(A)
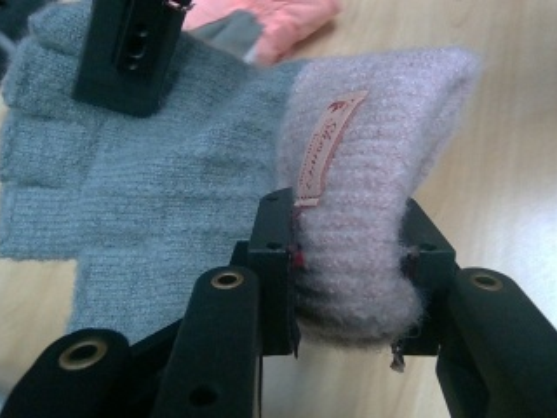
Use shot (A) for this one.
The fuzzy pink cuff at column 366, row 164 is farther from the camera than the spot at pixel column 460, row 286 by 2.0 centimeters.
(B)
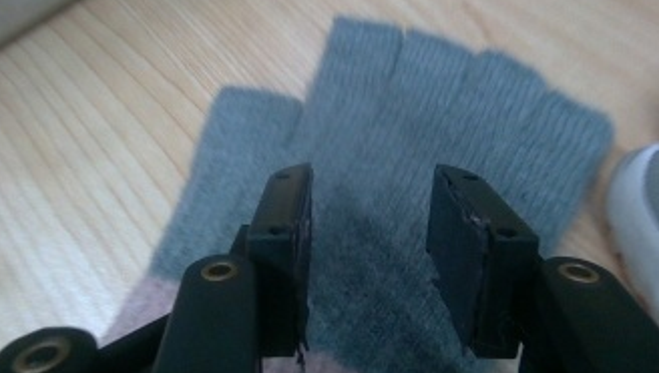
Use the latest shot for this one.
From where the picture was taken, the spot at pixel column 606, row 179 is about 12.9 centimeters away.
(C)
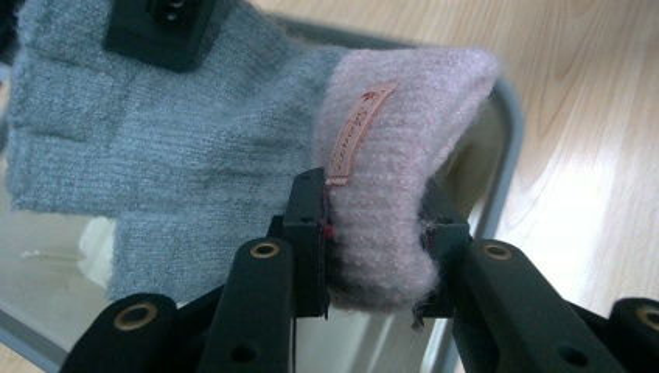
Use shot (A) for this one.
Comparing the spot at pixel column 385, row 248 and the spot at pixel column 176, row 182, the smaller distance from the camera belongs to the spot at pixel column 385, row 248.
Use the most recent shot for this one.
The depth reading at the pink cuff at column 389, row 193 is 8.4 centimeters.
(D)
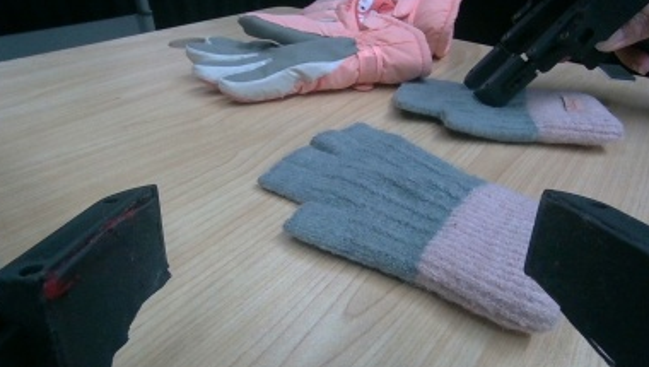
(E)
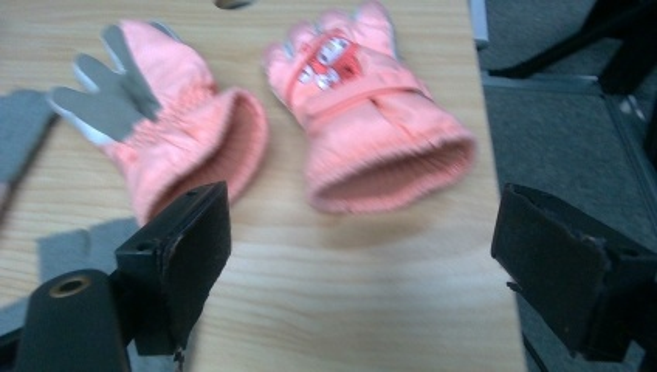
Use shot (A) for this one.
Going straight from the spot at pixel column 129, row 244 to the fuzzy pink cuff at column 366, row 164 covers 7.8 centimeters.
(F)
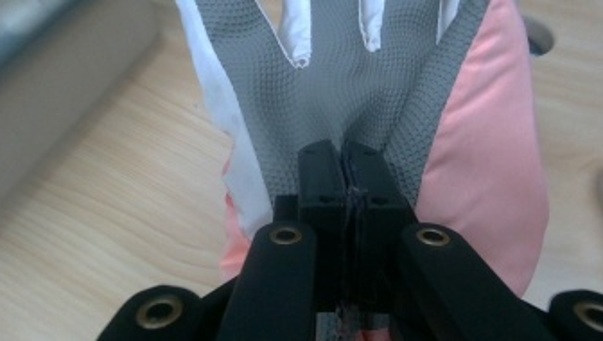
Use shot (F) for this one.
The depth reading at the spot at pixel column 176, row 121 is 29.1 centimeters.
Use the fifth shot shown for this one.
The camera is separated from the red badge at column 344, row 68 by 21.9 centimeters.
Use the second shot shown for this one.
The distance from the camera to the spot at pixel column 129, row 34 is 16.2 centimeters.
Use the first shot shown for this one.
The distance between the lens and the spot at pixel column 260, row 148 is 13.9 centimeters.
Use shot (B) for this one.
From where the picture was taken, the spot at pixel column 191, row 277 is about 6.8 centimeters away.
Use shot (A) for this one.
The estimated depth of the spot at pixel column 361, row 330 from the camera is 8.0 centimeters.
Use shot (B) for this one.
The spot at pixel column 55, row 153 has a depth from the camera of 14.3 centimeters.
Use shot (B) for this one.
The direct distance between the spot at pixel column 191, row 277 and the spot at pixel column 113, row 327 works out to 6.8 centimeters.
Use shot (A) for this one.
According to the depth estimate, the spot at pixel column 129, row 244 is 12.1 centimeters from the camera.
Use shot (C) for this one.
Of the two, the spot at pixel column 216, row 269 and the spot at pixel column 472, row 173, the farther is the spot at pixel column 472, row 173.
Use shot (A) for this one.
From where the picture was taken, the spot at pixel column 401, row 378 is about 20.1 centimeters away.
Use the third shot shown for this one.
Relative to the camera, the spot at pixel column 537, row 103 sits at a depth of 22.9 centimeters.
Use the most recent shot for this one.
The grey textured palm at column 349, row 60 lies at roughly 13.9 centimeters from the camera.
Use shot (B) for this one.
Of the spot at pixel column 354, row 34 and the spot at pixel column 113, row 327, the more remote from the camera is the spot at pixel column 354, row 34.
